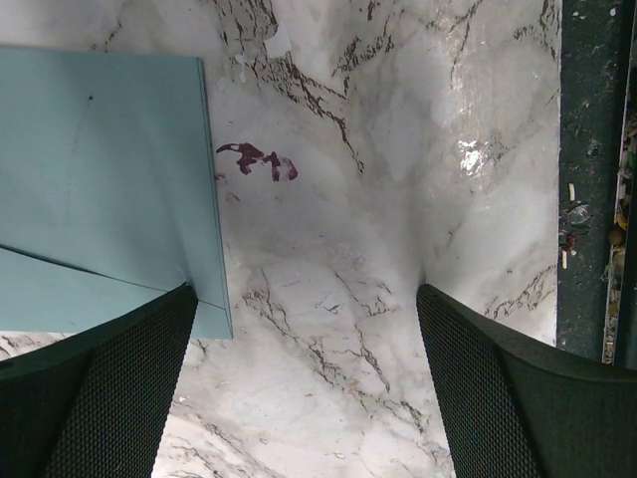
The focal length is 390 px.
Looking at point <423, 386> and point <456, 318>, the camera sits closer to point <456, 318>.
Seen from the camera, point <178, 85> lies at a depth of 10.8 cm.
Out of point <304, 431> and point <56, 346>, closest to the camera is point <56, 346>.
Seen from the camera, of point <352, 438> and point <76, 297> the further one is point <352, 438>.
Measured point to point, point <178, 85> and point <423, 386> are 16.1 cm apart.
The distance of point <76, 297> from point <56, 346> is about 7.1 cm.
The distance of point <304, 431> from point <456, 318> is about 13.3 cm.
